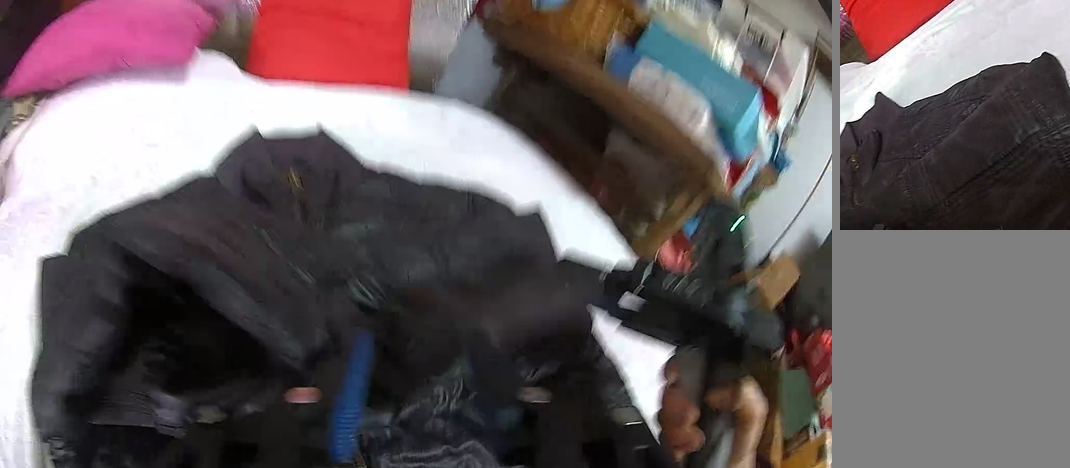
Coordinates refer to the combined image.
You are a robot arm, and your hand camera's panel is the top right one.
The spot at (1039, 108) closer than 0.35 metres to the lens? Yes
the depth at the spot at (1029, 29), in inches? About 13.3 inches
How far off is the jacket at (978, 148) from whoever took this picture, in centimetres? About 18.5 centimetres
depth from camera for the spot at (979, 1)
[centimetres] About 49.0 centimetres
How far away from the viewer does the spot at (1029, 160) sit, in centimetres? About 16.1 centimetres
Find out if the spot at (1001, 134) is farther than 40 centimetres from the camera No
